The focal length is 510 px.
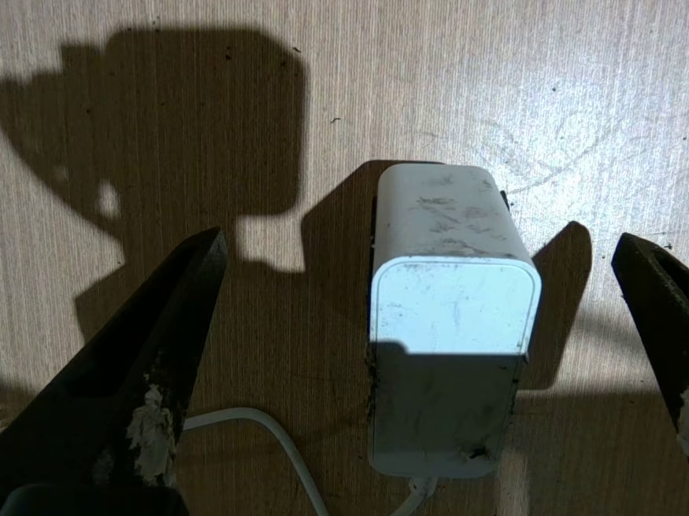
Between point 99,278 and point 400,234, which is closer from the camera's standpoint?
point 400,234

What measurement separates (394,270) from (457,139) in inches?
2.43

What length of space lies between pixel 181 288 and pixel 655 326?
92 mm

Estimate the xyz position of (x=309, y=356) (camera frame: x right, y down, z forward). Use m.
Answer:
(-0.009, 0.028, 0.146)

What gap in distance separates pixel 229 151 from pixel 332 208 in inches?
1.17

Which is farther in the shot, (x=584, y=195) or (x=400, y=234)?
(x=584, y=195)

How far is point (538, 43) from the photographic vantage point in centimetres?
12.4

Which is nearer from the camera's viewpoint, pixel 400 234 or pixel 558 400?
pixel 400 234

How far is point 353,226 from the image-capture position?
0.136 metres

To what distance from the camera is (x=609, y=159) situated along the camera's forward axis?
12.9 centimetres

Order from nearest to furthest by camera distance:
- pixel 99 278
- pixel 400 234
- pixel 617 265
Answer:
pixel 400 234 → pixel 617 265 → pixel 99 278

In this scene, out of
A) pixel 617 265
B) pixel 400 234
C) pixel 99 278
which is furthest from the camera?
pixel 99 278

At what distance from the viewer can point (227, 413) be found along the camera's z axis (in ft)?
0.492

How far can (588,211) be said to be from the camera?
13.3 cm

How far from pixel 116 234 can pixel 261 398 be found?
0.197 feet

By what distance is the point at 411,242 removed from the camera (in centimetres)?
8.4

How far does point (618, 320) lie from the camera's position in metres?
0.139

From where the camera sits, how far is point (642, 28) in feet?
0.399

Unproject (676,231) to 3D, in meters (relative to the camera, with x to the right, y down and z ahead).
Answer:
(0.090, -0.007, 0.133)

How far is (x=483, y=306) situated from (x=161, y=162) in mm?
92

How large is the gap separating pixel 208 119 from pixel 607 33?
101 mm

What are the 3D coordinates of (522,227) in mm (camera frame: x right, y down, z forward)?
(48, -8, 134)

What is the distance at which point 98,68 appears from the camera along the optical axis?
130mm
